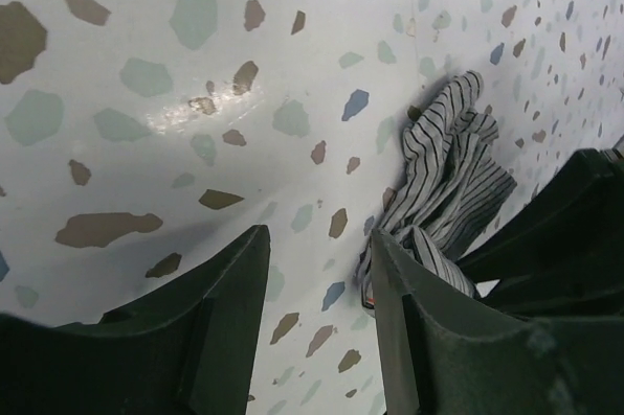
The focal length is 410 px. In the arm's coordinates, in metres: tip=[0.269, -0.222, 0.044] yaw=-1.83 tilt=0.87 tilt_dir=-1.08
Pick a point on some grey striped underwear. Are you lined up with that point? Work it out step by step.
Grey striped underwear: pixel (454, 190)
Going straight down, the gripper lands at: (266, 205)
Error right in the picture ≈ 0.131 m
Error up in the picture ≈ -0.022 m, ignoring height (the point only appears above the landing spot because of the viewpoint)
Picture right, in the arm's axes = (cos(yaw), sin(yaw)) = (cos(-1.83), sin(-1.83)) = (-0.256, -0.967)
Picture up, in the arm's axes = (-sin(yaw), cos(yaw)) = (0.967, -0.256)
Move = error right × picture right + error up × picture up = 0.131 × (-0.256, -0.967) + (-0.022) × (0.967, -0.256) = (-0.055, -0.121) m
New position = tip + move = (0.269, -0.222) + (-0.055, -0.121) = (0.214, -0.343) m
Length of the move = √((-0.055)² + (-0.121)²) = 0.133 m
Lined up (within 0.02 m)? 0.133 ≥ 0.02, so no
